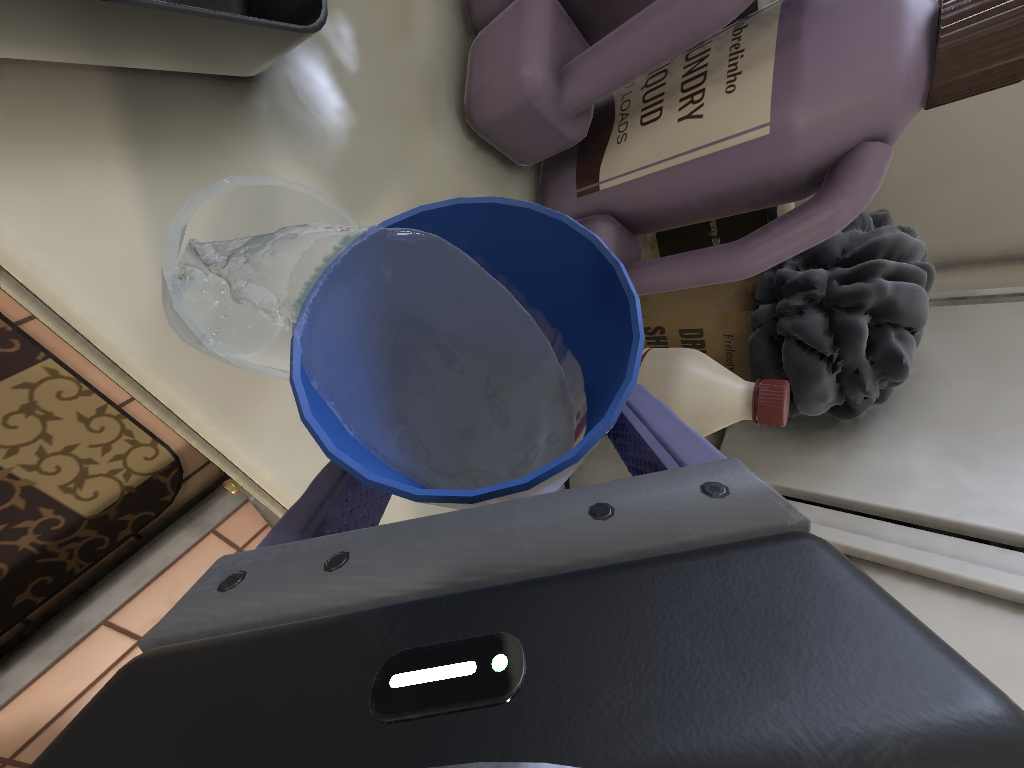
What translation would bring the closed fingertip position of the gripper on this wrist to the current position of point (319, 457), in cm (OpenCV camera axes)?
(-13.1, 4.2, 7.3)

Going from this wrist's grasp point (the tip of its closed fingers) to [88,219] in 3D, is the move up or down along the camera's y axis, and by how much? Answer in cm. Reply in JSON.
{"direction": "up", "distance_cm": 9.1}

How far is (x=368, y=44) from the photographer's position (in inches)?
10.43

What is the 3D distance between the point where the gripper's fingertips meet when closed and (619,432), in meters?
0.070

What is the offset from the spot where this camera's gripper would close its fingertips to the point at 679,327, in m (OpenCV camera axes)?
(0.210, -0.079, 0.249)

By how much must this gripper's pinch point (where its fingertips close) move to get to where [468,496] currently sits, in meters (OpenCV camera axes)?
(-0.002, 0.014, -0.104)

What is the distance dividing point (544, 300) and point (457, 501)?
9.9cm

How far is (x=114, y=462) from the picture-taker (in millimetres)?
803

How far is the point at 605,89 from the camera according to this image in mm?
271

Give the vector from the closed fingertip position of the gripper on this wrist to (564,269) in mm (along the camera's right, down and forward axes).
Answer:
(27, -53, -55)

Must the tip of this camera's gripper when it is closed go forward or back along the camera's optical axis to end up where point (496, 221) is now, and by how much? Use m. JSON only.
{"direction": "back", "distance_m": 0.058}

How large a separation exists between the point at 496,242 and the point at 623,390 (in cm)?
7.9

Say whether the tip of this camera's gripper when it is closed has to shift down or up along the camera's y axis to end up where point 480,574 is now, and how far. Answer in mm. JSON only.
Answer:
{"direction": "down", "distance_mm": 20}

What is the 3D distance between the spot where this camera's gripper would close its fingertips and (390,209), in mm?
201

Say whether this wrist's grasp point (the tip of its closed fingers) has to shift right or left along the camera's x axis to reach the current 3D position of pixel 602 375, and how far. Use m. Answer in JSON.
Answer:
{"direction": "right", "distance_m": 0.041}

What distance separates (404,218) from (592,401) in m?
0.098

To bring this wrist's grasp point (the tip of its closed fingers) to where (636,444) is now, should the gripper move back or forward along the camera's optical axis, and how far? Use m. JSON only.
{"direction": "back", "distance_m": 0.071}

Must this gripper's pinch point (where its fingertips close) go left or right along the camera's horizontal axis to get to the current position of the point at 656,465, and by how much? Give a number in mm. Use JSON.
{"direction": "right", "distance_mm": 47}

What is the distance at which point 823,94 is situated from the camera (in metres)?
0.243

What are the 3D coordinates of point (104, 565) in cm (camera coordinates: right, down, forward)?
(-91.3, 40.7, 80.5)
